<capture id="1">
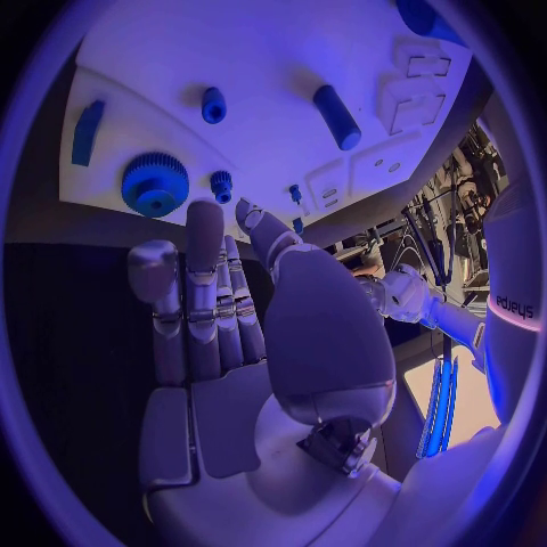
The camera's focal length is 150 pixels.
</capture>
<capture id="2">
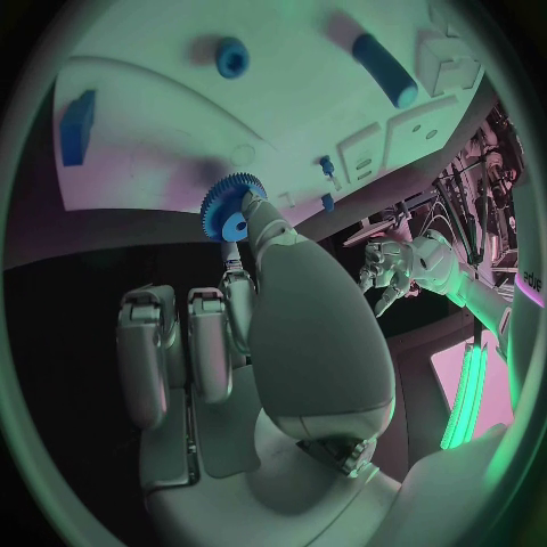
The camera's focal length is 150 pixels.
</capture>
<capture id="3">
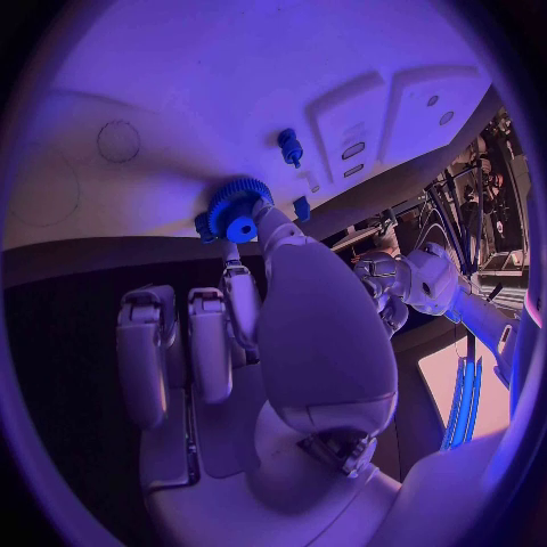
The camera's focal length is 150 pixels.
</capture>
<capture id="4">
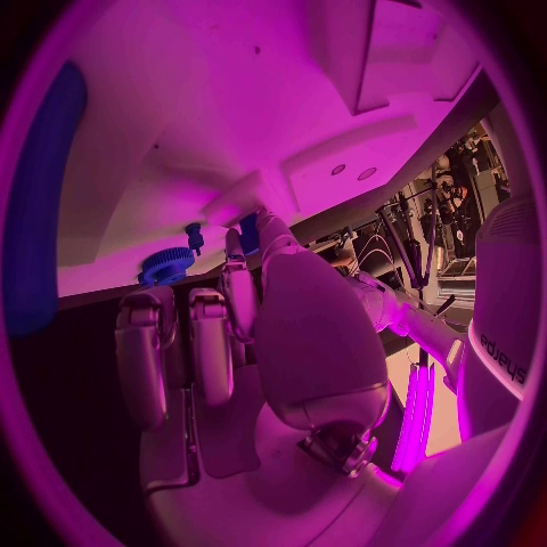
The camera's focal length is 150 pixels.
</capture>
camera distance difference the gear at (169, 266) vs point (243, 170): 5.5 cm
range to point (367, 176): 13.4 cm
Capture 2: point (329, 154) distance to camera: 14.8 cm
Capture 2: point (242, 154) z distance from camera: 11.5 cm
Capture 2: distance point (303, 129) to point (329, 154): 6.8 cm
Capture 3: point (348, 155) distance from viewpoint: 11.4 cm
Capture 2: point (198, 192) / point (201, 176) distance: 2.0 cm
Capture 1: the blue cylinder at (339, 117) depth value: 6.6 cm
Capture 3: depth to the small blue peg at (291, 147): 8.5 cm
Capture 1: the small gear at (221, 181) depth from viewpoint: 12.7 cm
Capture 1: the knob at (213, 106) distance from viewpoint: 5.6 cm
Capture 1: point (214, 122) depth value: 6.3 cm
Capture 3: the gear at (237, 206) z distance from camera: 11.9 cm
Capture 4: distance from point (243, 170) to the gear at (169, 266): 11.3 cm
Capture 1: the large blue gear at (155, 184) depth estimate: 9.2 cm
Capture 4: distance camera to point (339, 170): 10.7 cm
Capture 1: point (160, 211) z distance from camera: 11.5 cm
